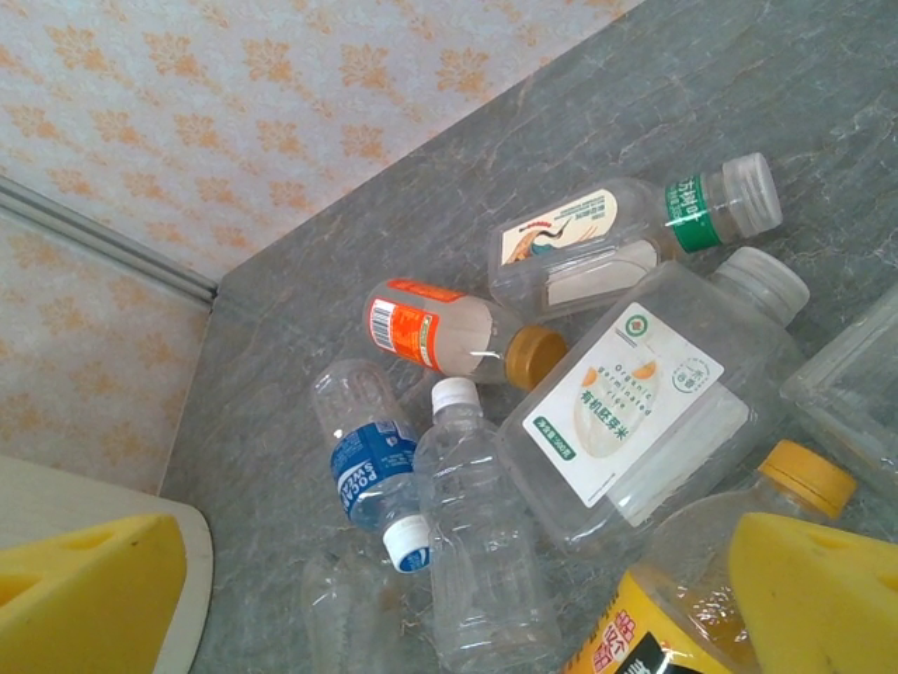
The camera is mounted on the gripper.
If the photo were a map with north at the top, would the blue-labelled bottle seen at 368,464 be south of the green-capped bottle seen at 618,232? yes
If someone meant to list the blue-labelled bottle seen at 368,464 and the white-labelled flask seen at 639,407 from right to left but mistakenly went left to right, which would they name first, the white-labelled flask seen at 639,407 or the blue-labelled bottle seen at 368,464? the blue-labelled bottle
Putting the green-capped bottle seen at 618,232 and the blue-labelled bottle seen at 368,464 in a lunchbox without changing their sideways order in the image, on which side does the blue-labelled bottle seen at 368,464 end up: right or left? left
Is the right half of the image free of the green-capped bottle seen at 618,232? no
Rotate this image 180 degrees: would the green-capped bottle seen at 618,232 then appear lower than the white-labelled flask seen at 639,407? yes
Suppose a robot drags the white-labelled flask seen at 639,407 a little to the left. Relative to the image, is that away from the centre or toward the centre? toward the centre
